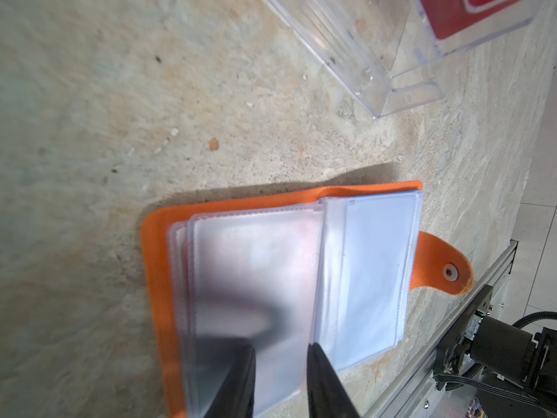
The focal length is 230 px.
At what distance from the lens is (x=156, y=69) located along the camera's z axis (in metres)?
0.066

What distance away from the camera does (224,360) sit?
9.0 centimetres

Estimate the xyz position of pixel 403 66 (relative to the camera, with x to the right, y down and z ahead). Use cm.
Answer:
(7.1, -7.6, 13.7)

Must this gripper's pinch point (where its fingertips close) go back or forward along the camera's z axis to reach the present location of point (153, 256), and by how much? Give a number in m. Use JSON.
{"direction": "back", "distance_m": 0.020}

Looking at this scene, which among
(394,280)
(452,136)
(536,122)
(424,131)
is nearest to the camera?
(394,280)

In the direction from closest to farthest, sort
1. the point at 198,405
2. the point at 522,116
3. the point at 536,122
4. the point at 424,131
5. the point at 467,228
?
the point at 198,405, the point at 424,131, the point at 467,228, the point at 522,116, the point at 536,122

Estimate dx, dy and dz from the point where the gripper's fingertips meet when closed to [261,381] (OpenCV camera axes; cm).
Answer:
(-0.7, 1.9, 1.3)

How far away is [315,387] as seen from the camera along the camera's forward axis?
68 mm

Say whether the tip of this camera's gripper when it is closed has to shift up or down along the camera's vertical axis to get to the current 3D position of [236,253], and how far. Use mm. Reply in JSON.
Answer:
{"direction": "up", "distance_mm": 41}

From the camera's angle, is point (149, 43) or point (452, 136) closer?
point (149, 43)

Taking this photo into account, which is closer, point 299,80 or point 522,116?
point 299,80

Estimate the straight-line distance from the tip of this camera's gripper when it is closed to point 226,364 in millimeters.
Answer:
21

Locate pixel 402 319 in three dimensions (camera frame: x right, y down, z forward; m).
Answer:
(0.082, 0.069, 0.150)

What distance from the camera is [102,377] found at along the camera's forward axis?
6.9cm

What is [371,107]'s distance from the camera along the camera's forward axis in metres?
0.125

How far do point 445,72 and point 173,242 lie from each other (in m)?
0.206

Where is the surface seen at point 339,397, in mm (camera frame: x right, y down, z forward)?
(17, 49, 62)

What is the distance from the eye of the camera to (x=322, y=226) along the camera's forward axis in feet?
0.352

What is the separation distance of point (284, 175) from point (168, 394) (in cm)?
8.7

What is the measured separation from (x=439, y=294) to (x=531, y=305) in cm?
48.6

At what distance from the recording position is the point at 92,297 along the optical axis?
65mm

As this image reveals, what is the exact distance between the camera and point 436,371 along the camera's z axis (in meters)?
0.283

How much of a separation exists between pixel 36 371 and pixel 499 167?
1.473 ft

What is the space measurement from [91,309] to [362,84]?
0.450 ft

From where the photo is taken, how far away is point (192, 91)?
72 millimetres

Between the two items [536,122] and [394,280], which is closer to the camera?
[394,280]

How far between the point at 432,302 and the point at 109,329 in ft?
0.949
